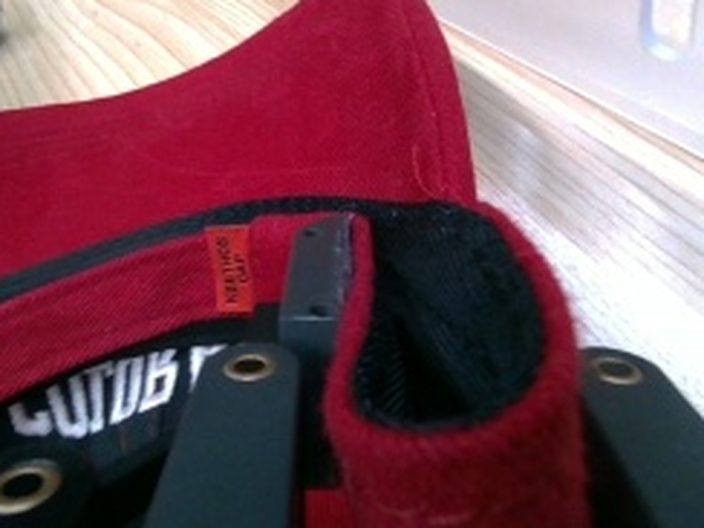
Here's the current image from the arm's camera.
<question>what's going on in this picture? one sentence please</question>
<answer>it's a close-up of a red fabric cap with a black inside, sitting by black gripper parts over a light wood surface.</answer>
<question>Identify whichever of the spot at pixel (223, 367) and the spot at pixel (154, 203) lies farther from the camera. Tell me briefly.</question>
<answer>The spot at pixel (154, 203), I'd say.</answer>
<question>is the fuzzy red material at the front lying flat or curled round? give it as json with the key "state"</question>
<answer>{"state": "curled round"}</answer>
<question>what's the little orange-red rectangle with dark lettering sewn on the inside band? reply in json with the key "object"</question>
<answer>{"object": "label"}</answer>
<question>How far does the spot at pixel (113, 287) lie from the point of view of this shot? Give it in cm. Tell me briefly.</question>
<answer>Depth: 13.3 centimeters.</answer>
<question>depth of the red fabric baseball cap at (168, 177)
Give it in cm. Tell me briefly.</question>
<answer>It's roughly 18.2 centimeters from the lens.</answer>
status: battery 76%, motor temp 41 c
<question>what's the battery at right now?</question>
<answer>it's at 76%</answer>
